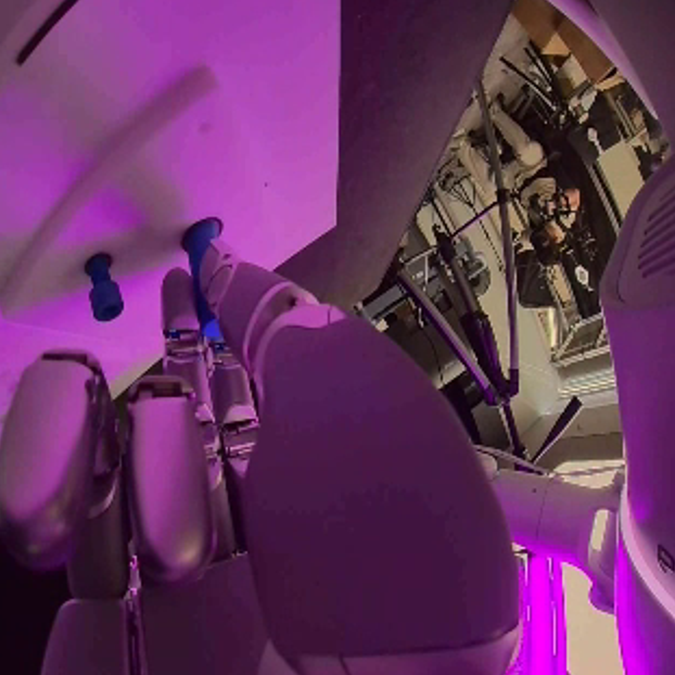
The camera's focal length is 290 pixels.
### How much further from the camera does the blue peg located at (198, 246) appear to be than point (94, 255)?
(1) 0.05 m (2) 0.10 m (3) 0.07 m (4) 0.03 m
(4) 0.03 m

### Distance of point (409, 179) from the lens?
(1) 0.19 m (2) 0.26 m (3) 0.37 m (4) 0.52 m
(2) 0.26 m

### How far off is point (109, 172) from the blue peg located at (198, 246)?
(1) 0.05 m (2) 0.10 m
(1) 0.05 m

